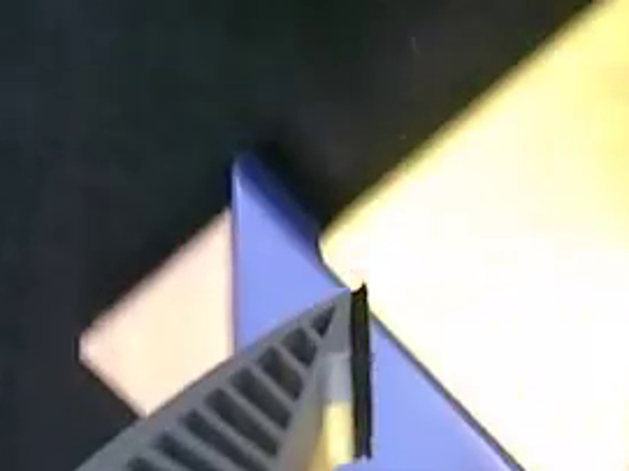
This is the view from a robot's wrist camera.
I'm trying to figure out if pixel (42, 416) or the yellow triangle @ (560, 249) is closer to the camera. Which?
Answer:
yellow triangle @ (560, 249)
